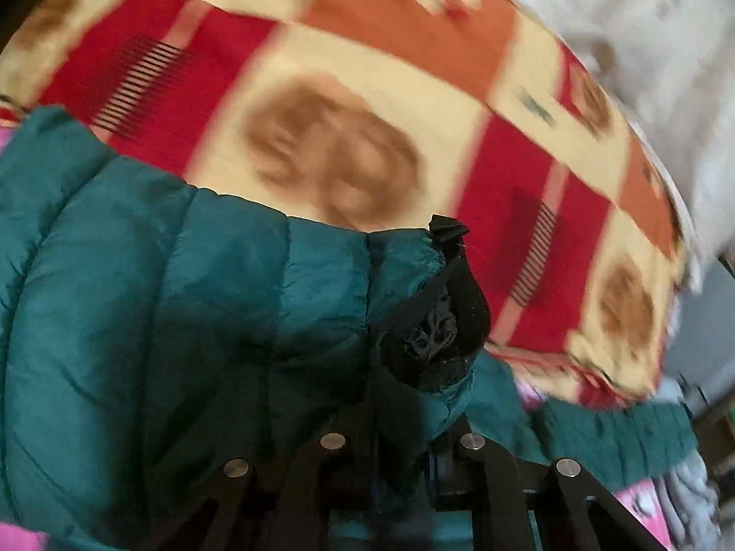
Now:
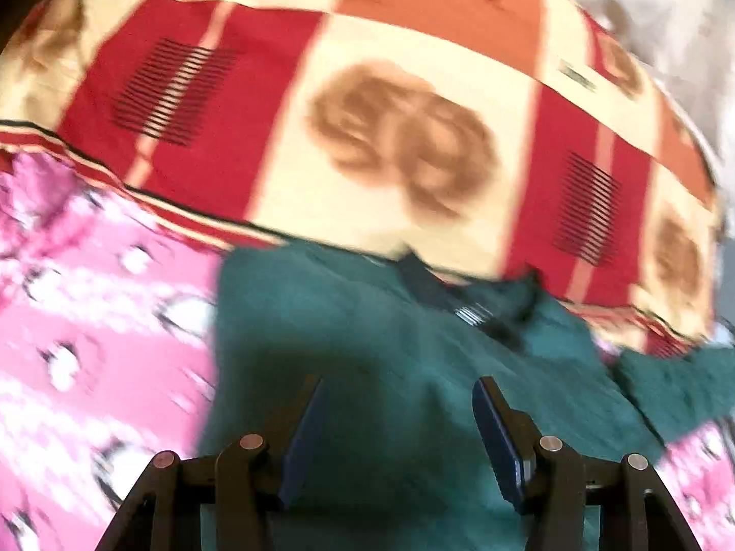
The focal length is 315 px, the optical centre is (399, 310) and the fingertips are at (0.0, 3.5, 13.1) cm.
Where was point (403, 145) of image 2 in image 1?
[327, 164]
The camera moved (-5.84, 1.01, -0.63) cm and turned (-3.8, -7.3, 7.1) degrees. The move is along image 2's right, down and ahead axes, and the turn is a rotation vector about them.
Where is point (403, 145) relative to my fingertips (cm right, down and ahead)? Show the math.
In image 1: (327, 164)
Lens distortion: too large to triangulate
Estimated depth ≈ 28.3 cm
Right of the camera ≈ 0.4 cm
Down from the camera ≈ -16.5 cm
From the fingertips = (right, down, depth) - fingertips = (0.4, -16.5, 28.3) - (0.0, 3.5, 13.1) = (0.4, -20.0, 15.2) cm
Between the fingers? no
